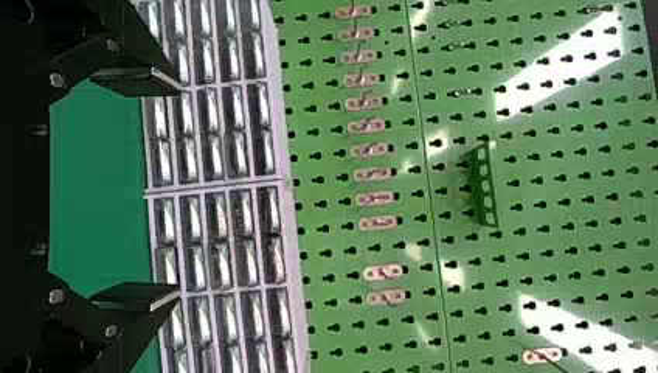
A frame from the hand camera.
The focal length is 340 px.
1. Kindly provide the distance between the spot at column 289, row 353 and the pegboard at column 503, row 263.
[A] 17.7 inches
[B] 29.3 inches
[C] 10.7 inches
A
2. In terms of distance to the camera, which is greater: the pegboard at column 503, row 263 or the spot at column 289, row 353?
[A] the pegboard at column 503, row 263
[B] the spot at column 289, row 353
A
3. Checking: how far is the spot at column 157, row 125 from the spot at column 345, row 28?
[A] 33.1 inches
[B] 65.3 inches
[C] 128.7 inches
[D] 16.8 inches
D
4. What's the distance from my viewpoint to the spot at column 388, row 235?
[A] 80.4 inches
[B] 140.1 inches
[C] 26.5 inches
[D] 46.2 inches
C
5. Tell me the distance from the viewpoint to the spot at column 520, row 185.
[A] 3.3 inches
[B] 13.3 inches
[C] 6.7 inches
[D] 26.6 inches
D
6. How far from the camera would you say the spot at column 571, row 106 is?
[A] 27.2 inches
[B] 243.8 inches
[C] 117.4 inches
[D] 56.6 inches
A
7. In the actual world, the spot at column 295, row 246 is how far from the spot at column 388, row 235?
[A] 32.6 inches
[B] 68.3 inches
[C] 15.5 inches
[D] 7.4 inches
D
